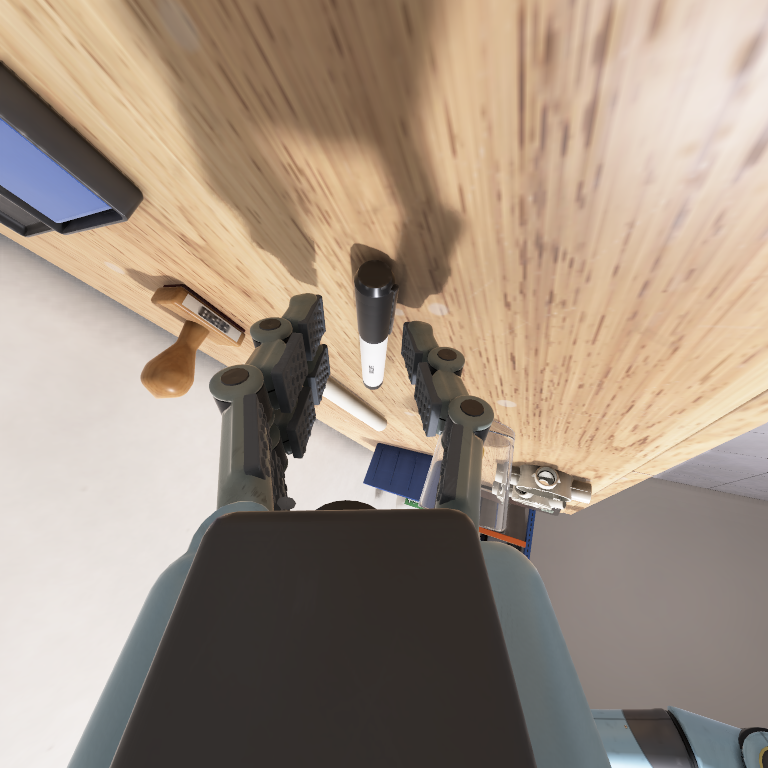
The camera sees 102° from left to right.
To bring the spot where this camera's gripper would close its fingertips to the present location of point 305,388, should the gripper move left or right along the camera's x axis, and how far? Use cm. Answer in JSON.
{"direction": "left", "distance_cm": 2.3}

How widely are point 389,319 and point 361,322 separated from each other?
1.4cm

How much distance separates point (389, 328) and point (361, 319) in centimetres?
1.7

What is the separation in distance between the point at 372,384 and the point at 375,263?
12.2 centimetres

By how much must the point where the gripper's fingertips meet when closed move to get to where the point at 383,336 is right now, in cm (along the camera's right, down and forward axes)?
(0.9, -0.8, 2.3)

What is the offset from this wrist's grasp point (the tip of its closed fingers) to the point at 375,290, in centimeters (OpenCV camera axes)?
(0.6, -2.1, -1.7)

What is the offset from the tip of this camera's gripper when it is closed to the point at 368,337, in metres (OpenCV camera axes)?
(0.001, -0.007, 0.021)

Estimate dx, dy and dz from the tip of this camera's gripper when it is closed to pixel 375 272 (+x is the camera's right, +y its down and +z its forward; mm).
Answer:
(6, -29, -15)

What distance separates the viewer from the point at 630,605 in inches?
103.60

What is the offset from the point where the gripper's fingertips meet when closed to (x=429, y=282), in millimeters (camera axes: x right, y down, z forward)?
(30, -28, -7)

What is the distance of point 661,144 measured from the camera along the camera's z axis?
7.1 centimetres

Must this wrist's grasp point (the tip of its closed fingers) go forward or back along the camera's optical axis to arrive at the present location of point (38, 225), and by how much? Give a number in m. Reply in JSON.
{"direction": "forward", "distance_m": 0.048}

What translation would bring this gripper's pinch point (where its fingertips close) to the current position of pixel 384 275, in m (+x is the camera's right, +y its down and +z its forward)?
(0.009, -0.028, -0.015)

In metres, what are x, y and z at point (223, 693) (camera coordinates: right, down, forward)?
(-0.013, 0.024, 0.024)

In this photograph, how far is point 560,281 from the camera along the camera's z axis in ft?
0.379

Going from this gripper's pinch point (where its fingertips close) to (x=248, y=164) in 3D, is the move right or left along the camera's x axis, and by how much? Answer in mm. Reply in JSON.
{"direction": "left", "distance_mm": 39}

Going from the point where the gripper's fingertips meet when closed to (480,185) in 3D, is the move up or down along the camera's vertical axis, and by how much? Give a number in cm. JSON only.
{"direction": "up", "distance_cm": 4.2}

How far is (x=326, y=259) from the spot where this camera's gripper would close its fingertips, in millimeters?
45

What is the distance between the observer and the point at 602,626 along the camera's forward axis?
264.1 cm

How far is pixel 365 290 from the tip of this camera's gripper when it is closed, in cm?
2.7
